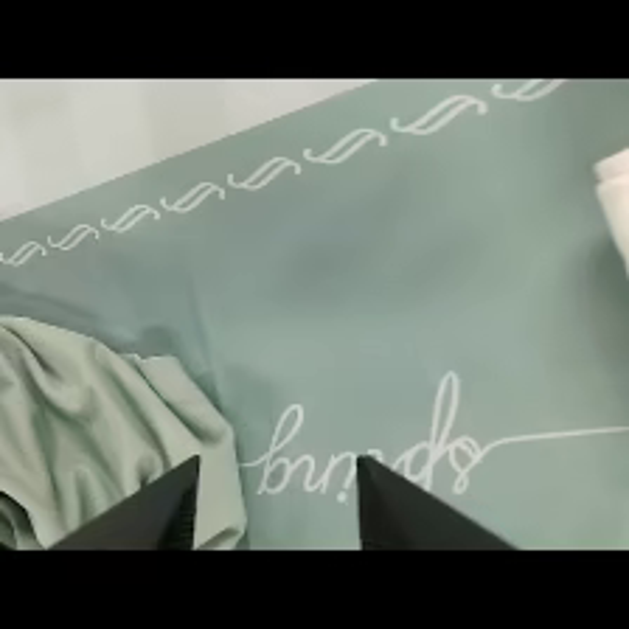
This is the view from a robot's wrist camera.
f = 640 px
Where along the depth axis is the spot at pixel [492, 150], counting from the camera?
A: 0.522 m B: 0.143 m C: 0.339 m D: 0.221 m
-> D
Can you measure the spot at pixel [568, 506] to the spot at pixel [54, 141]?
A: 0.272 m B: 0.124 m C: 0.184 m
-> A
If I'm looking through this camera, how far away is the spot at pixel [495, 150]?
A: 0.364 m B: 0.220 m
-> B
depth of the spot at pixel [568, 506]
A: 0.408 m B: 0.226 m
-> B
I'm wondering how far the spot at pixel [602, 240] is from the spot at pixel [453, 206].
A: 0.103 m B: 0.049 m C: 0.024 m
-> B
how far away is the spot at pixel [492, 150] from the spot at pixel [495, 150]
-> 0.001 m
